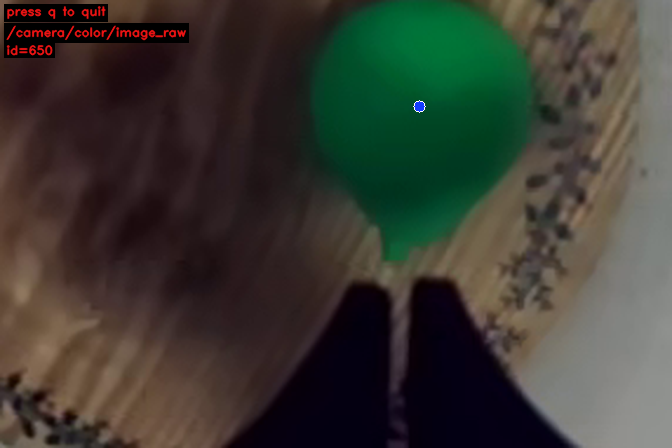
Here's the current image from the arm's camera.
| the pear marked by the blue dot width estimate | 2.5 inches |
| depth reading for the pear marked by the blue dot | 9.7 inches |
